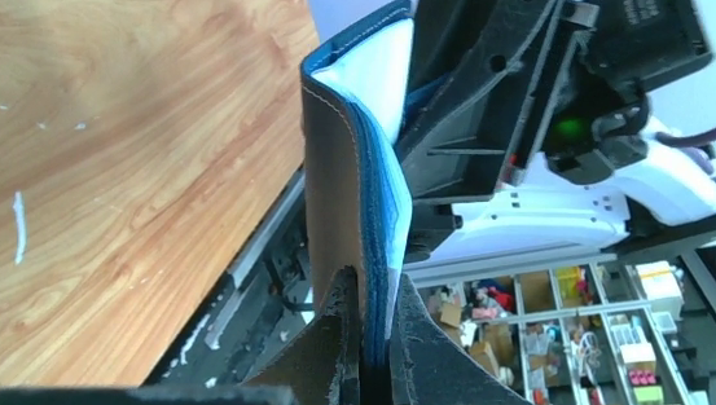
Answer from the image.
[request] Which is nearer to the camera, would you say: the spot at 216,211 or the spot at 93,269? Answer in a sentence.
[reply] Comparing the spot at 216,211 with the spot at 93,269, the nearer to the camera is the spot at 93,269.
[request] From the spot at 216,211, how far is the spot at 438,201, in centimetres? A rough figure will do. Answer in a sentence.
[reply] In the real scene, the spot at 216,211 and the spot at 438,201 are separated by 23 cm, point to point.
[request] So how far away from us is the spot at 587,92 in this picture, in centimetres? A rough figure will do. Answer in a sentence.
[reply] The spot at 587,92 appears at a camera distance of 34 cm.
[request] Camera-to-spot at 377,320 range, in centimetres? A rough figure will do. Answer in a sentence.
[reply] The spot at 377,320 has a depth from the camera of 10 cm.
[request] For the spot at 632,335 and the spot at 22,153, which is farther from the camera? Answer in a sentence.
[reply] For the spot at 632,335 versus the spot at 22,153, the deeper object is the spot at 632,335.
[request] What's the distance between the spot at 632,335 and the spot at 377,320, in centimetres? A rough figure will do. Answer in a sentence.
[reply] The direct distance between the spot at 632,335 and the spot at 377,320 works out to 503 cm.
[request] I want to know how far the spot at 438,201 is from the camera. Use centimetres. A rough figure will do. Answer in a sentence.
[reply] The distance between the lens and the spot at 438,201 is 24 cm.
